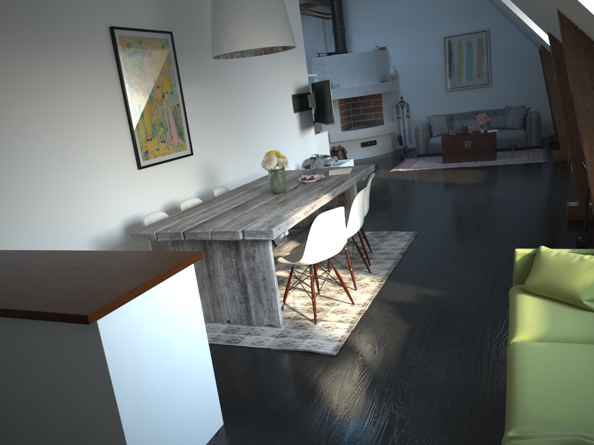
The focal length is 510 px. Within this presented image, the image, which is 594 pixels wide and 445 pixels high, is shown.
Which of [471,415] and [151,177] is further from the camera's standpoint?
[151,177]

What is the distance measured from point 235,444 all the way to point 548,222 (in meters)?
4.09

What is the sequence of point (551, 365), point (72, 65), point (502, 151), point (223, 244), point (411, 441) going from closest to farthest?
1. point (551, 365)
2. point (411, 441)
3. point (223, 244)
4. point (72, 65)
5. point (502, 151)

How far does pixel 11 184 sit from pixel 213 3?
199 cm

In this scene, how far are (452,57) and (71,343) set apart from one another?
11.1 metres

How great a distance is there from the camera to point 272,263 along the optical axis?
351cm

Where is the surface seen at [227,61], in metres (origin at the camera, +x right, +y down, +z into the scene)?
(-0.79, -1.83, 5.84)

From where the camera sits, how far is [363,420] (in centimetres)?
251

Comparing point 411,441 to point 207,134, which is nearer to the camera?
point 411,441

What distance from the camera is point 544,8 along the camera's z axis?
11.7 feet

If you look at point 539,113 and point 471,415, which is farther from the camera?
point 539,113

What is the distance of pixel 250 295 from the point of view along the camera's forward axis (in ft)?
12.0

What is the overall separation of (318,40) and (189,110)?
316 inches

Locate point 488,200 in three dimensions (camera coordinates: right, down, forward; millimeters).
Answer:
(2387, -279, 6424)

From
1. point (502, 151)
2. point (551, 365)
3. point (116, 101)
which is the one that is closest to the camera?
point (551, 365)

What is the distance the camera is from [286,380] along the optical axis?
9.68 ft

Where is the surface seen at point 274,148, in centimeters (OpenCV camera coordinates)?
(-30, -99, 686)

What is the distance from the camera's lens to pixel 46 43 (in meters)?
3.65

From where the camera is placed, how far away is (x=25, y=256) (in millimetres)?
2801

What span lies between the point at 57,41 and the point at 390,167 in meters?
7.14

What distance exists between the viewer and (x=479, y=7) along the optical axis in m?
10.9

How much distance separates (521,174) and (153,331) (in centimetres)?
687

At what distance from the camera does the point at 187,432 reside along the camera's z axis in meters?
2.36
